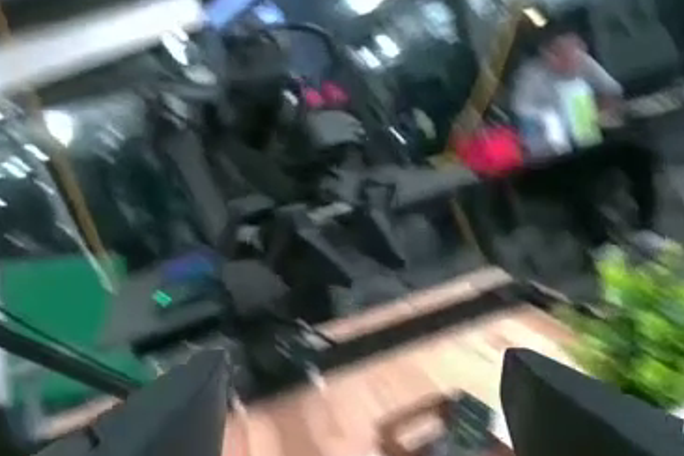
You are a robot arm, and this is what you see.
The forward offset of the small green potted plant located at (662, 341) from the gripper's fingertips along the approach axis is 247 mm.
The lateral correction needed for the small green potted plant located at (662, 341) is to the right.
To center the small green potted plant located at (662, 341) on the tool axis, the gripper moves 204 mm to the right and 122 mm down.
